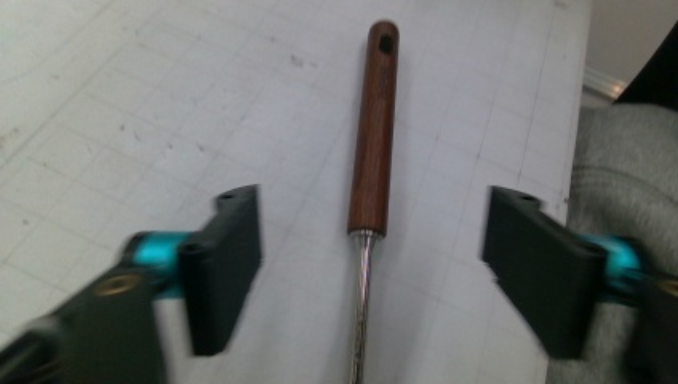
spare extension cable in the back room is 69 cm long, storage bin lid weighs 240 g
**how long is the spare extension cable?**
The spare extension cable is 69 cm long.

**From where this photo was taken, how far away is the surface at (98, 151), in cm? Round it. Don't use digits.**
sixteen centimetres

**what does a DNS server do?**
It translates domain names into IP addresses.

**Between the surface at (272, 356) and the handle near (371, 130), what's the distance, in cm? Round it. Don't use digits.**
eleven centimetres

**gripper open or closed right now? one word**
Open

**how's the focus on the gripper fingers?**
Blurry, out of focus

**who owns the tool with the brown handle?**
Can't tell who owns it from a photo.

